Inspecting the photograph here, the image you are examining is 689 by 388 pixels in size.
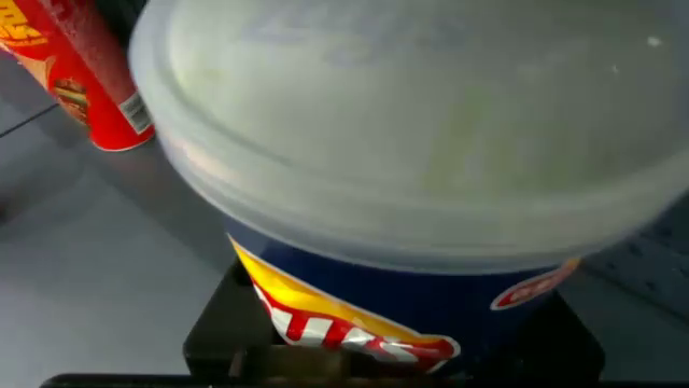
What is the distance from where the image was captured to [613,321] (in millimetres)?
234

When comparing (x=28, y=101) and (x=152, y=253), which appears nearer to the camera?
(x=152, y=253)

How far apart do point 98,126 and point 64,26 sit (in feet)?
0.282

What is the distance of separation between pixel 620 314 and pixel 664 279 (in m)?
0.035

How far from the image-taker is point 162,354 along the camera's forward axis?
0.736ft

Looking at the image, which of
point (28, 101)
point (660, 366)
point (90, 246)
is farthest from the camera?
point (28, 101)

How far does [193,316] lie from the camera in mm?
239

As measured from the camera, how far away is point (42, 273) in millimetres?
259

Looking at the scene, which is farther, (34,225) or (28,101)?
(28,101)

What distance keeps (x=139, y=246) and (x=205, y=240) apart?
0.163 feet

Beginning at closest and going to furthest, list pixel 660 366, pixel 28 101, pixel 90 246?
pixel 660 366
pixel 90 246
pixel 28 101

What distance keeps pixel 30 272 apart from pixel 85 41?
0.565ft

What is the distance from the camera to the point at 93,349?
0.226 m

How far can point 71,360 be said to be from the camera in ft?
0.731

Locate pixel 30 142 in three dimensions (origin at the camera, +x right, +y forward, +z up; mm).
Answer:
(-303, 341, 52)

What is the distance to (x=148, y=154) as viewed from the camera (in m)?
0.328

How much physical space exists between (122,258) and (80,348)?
64 millimetres

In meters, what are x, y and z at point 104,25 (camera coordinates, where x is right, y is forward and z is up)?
(-0.181, 0.267, 0.130)

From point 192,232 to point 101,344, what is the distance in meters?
0.091

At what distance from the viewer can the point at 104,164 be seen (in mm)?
322

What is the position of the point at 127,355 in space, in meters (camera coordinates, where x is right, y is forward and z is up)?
(-0.137, 0.224, -0.100)

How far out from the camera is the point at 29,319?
23.8 cm

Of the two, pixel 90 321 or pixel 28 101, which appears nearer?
pixel 90 321
